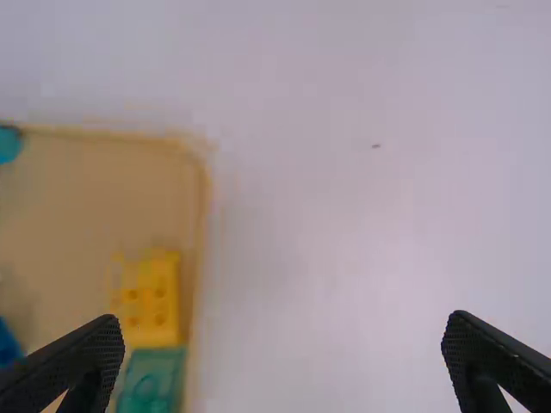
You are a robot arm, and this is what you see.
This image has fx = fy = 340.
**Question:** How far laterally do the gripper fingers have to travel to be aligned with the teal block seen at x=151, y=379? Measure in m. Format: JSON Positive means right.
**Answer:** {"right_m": -0.084}

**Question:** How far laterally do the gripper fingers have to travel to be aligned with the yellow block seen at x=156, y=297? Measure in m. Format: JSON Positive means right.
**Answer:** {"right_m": -0.081}

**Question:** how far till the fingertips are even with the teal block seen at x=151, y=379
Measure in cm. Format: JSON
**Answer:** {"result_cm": 7.2}

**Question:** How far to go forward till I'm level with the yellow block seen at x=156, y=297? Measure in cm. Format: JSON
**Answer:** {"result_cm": 9.6}

